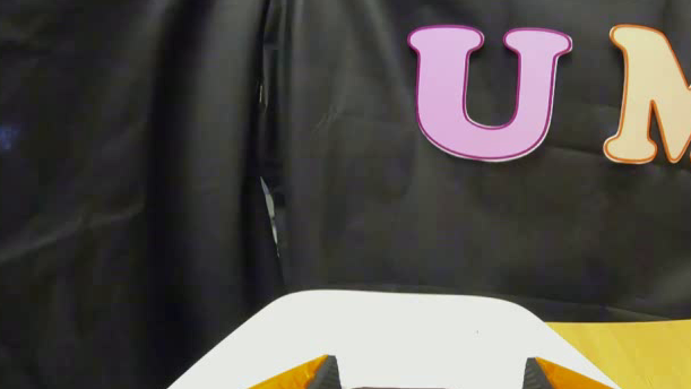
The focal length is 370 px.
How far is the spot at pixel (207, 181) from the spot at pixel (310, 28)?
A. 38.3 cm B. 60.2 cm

A

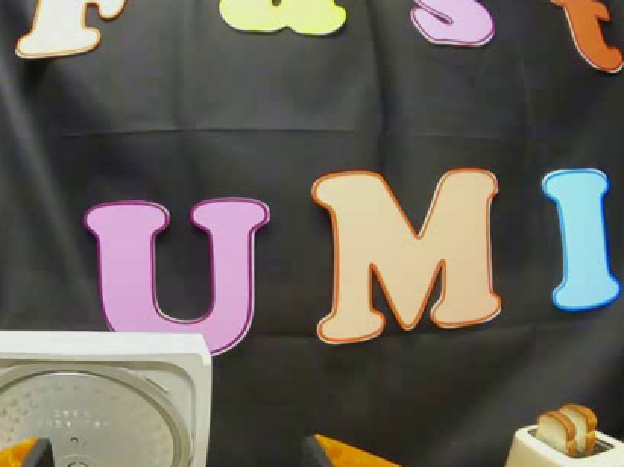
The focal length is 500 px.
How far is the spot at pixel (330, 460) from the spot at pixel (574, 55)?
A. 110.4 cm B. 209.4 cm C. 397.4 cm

A

